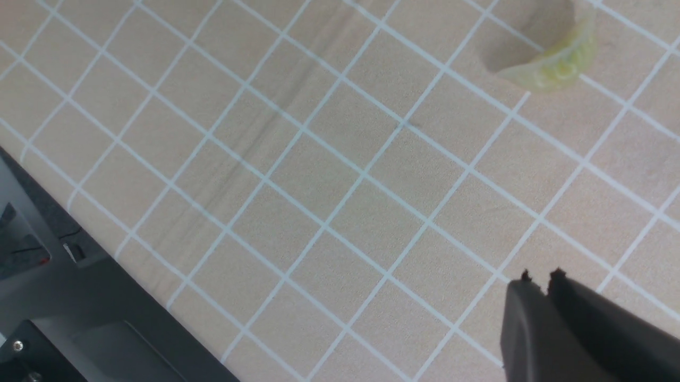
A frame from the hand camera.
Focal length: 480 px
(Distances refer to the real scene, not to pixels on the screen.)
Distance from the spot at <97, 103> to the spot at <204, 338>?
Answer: ~0.174 m
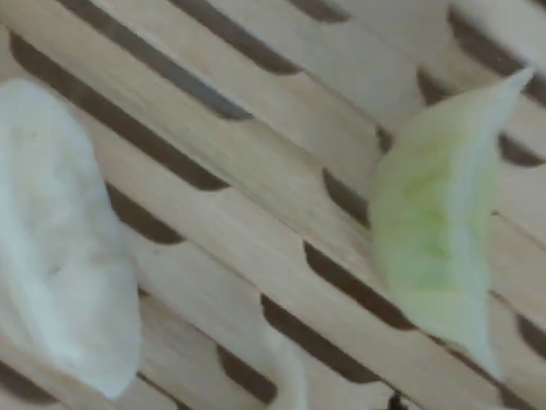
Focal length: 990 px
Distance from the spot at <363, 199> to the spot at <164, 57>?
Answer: ~0.050 m
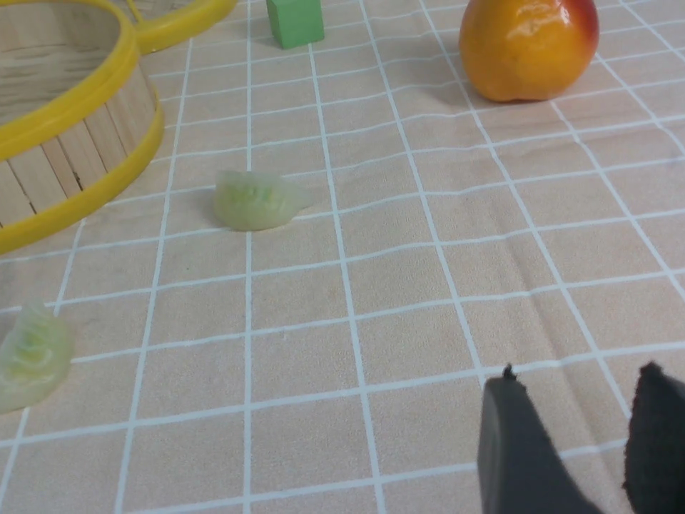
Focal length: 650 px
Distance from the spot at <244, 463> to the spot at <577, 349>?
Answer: ~0.143 m
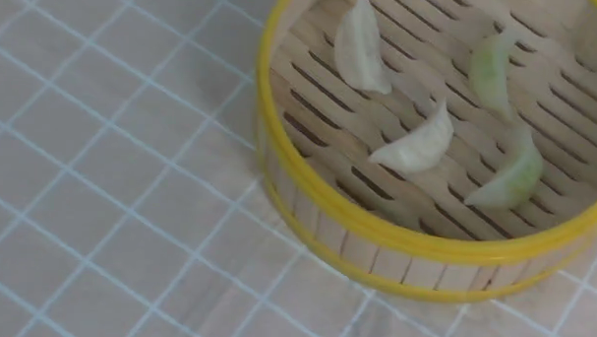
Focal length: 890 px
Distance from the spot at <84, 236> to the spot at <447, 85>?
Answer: ~0.236 m
